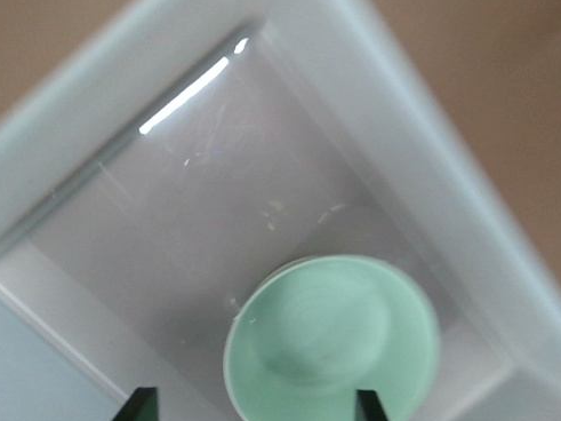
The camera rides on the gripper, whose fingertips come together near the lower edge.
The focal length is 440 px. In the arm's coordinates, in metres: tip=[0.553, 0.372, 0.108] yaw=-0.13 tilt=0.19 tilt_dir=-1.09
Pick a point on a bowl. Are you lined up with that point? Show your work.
Bowl: at (331, 349)
Spot straight below the gripper: (247, 299)
Gap right in the picture ≈ 0.054 m
Gap up in the picture ≈ -0.039 m
Picture right, in the arm's axes = (cos(yaw), sin(yaw)) = (cos(-0.13), sin(-0.13)) = (0.992, -0.130)
Picture up, in the arm's axes = (-sin(yaw), cos(yaw)) = (0.130, 0.992)
Move = gap right · picture right + gap up · picture up = 0.054 · (0.992, -0.130) + (-0.039) · (0.130, 0.992) = (0.048, -0.046) m
Target = tip + move = (0.553, 0.372) + (0.048, -0.046) = (0.601, 0.326) m
Length of the move = √(0.048² + (-0.046)²) = 0.066 m
Lined up (within 0.02 m)? 0.066 ≥ 0.02, so no
